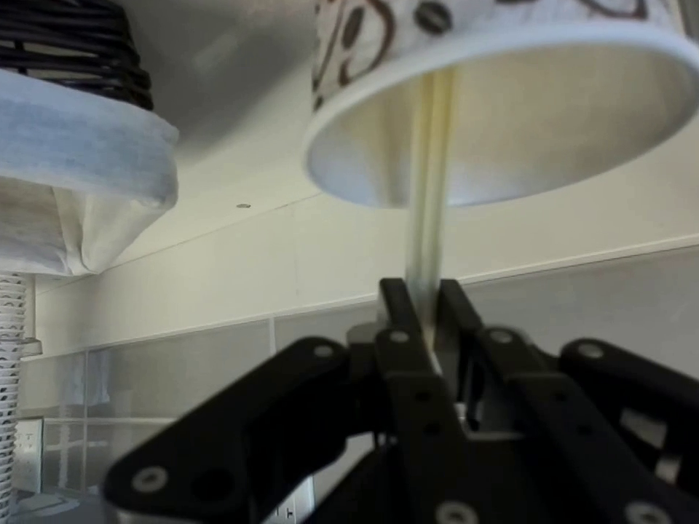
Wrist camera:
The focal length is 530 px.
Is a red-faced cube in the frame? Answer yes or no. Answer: no
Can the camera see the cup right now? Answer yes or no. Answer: yes
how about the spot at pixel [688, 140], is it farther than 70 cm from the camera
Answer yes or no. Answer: no
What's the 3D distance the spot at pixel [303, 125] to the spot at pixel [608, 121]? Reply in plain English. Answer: That's roughly 24.7 cm.
